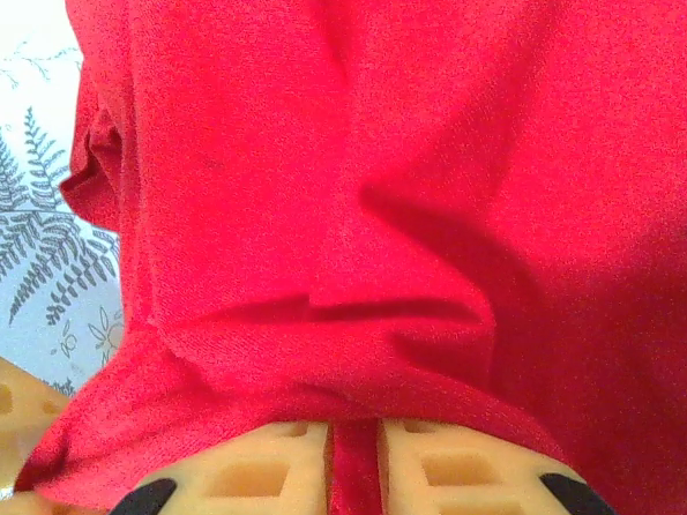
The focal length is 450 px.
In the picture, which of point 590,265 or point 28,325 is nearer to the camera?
point 590,265

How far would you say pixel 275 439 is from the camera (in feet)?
0.249

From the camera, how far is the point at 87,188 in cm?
17.9

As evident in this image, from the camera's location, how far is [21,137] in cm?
21.4

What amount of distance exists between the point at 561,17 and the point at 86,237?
0.636 ft

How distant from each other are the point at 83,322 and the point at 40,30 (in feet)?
0.481

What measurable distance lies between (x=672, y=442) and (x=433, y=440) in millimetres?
73

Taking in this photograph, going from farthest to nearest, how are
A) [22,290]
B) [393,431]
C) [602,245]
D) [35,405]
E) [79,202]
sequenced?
[22,290]
[79,202]
[35,405]
[602,245]
[393,431]

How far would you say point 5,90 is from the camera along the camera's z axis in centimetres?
22.1

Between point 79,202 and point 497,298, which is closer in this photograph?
point 497,298

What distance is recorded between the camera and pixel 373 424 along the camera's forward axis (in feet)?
0.287

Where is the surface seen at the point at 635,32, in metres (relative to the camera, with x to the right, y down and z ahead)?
(0.060, -0.046, 0.090)

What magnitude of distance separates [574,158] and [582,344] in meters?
0.045

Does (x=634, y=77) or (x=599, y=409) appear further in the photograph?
(x=599, y=409)

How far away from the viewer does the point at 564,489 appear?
2.36 inches

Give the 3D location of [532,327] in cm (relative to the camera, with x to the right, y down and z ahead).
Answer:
(4.6, 1.7, 10.9)

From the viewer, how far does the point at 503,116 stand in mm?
99

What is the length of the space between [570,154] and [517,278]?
0.031 metres

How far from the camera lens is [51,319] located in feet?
0.645

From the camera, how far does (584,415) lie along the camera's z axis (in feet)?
0.370

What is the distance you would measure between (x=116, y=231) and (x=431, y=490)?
0.173m

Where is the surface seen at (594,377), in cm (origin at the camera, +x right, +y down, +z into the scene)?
(6.3, 3.0, 11.1)

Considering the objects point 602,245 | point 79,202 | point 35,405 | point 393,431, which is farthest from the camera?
point 79,202
